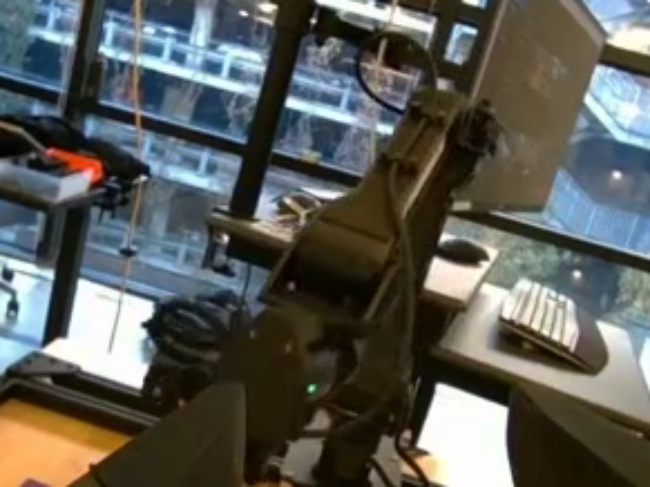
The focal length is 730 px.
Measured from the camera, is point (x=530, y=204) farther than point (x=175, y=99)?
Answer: No
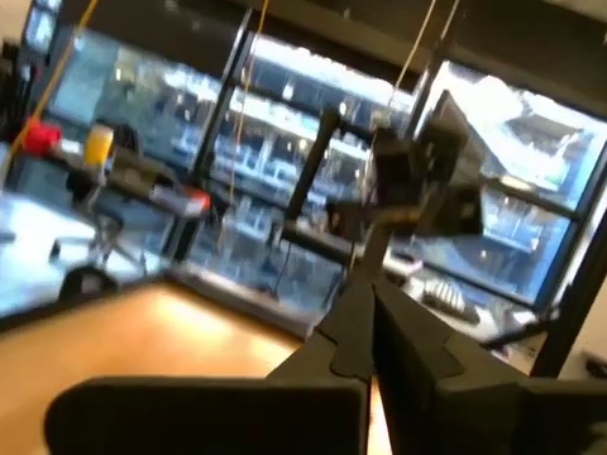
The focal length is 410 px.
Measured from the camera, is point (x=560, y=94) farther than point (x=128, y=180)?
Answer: Yes
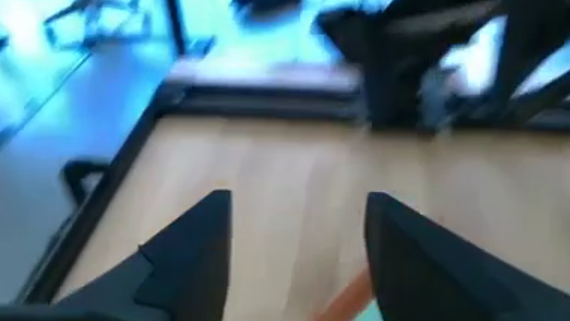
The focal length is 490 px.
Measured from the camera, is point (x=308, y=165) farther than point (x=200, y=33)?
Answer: No
